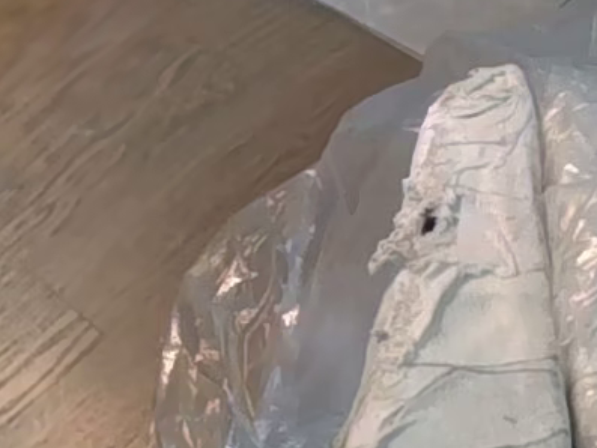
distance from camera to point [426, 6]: 109.6 centimeters.
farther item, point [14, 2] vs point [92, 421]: Point [14, 2].
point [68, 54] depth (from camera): 113.0 centimeters.
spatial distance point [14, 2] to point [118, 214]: 36.9 centimeters.
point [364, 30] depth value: 108.6 centimeters.
